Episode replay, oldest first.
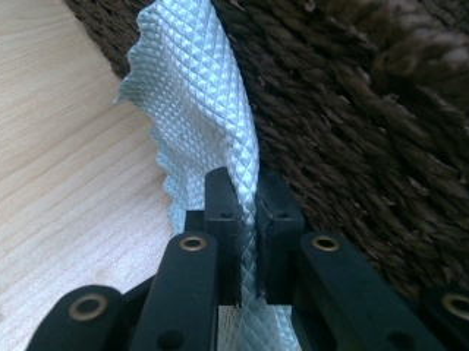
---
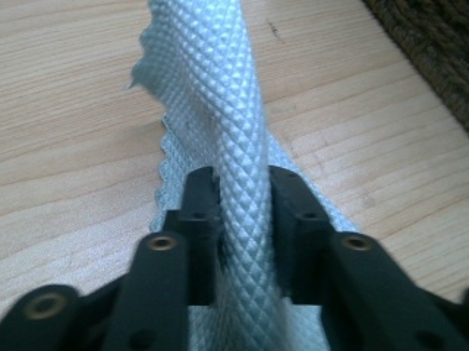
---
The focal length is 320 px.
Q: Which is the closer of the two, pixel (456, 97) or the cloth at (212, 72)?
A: The cloth at (212, 72)
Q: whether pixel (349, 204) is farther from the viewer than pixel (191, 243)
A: Yes
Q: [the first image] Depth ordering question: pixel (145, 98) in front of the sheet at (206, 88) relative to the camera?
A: No
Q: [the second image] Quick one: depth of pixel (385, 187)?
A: 14.1 cm
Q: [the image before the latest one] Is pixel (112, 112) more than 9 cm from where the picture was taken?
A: Yes
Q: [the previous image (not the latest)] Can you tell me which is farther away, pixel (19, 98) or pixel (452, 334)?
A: Pixel (19, 98)
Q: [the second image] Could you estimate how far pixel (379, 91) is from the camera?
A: 16.2 cm
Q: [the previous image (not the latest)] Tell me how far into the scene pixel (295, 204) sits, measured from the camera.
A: 8.5 cm
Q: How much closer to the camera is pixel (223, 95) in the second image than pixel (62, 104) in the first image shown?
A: 9.4 cm
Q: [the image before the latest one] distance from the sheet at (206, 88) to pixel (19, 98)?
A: 14.8 cm
